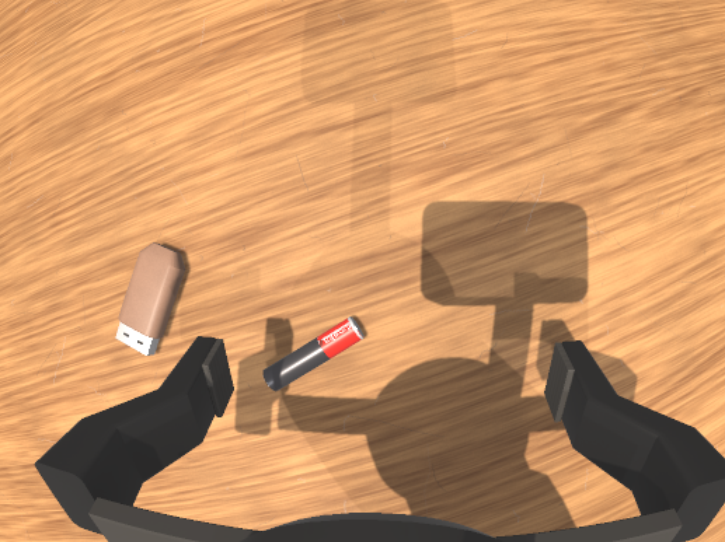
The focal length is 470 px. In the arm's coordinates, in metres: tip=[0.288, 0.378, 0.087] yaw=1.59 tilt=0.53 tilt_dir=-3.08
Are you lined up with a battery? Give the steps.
Battery: at (313, 355)
Where the gripper would land: (393, 355)
Gap right in the picture: about -0.031 m
Gap up in the picture: about 0.000 m
Picture right, in the arm's axes = (cos(yaw), sin(yaw)) = (cos(1.59), sin(1.59)) = (-0.019, 1.000)
Picture up, in the arm's axes = (-sin(yaw), cos(yaw)) = (-1.000, -0.019)
Move = gap right * picture right + gap up * picture up = -0.031 * (-0.019, 1.000) + 0.000 * (-1.000, -0.019) = (0.001, -0.031) m
Target = tip + move = (0.288, 0.378) + (0.001, -0.031) = (0.289, 0.347) m
Length of the move = sqrt(0.001^2 + (-0.031)^2) = 0.031 m
Lined up (within 0.02 m)? 0.031 >= 0.02, so no
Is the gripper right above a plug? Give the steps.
Plug: at (150, 297)
Where the gripper would land: (393, 355)
Gap right in the picture: about -0.105 m
Gap up in the picture: about 0.019 m
Picture right, in the arm's axes = (cos(yaw), sin(yaw)) = (cos(1.59), sin(1.59)) = (-0.019, 1.000)
Picture up, in the arm's axes = (-sin(yaw), cos(yaw)) = (-1.000, -0.019)
Move = gap right * picture right + gap up * picture up = -0.105 * (-0.019, 1.000) + 0.019 * (-1.000, -0.019) = (-0.017, -0.105) m
Target = tip + move = (0.288, 0.378) + (-0.017, -0.105) = (0.271, 0.273) m
Length of the move = sqrt((-0.017)^2 + (-0.105)^2) = 0.106 m
Lined up (within 0.02 m)? 0.106 >= 0.02, so no
